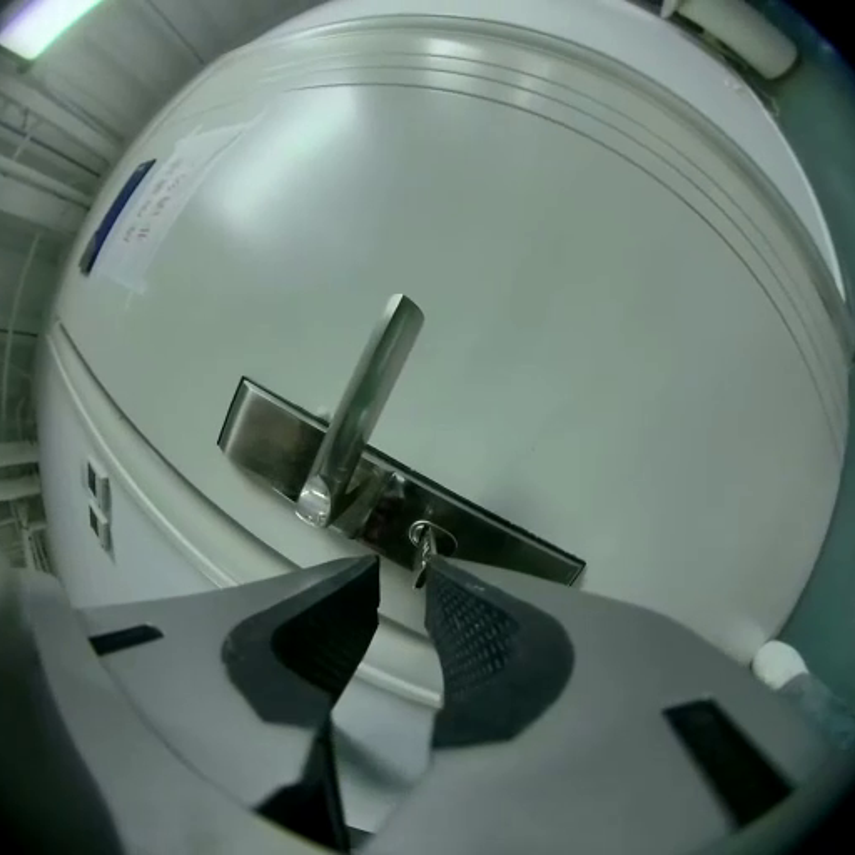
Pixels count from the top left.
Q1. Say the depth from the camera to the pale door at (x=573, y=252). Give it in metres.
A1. ~0.160m.

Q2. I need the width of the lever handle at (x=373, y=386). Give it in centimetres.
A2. ~2.0cm.

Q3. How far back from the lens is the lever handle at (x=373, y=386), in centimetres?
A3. ~11.7cm.

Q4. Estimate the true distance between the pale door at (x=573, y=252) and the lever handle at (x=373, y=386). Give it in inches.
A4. ~8.1in.

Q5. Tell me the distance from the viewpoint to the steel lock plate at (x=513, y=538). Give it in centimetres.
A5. ~16.8cm.

